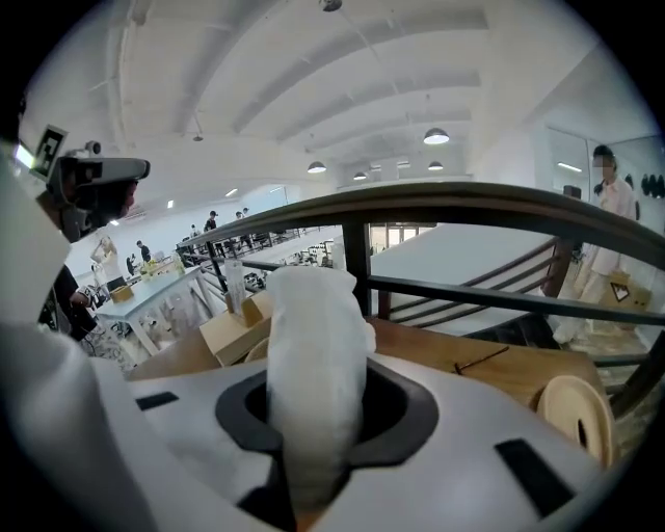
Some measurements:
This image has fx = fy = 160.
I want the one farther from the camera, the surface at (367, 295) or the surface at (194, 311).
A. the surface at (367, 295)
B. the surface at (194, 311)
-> B
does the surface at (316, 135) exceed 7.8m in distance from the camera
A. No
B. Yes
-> A
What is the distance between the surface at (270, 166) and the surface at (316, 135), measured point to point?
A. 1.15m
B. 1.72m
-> B
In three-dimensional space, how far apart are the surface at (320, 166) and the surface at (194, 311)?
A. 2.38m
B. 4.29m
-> B
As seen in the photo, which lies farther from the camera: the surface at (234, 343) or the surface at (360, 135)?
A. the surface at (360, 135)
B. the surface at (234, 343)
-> A
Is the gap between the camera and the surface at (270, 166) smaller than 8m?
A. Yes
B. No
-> A
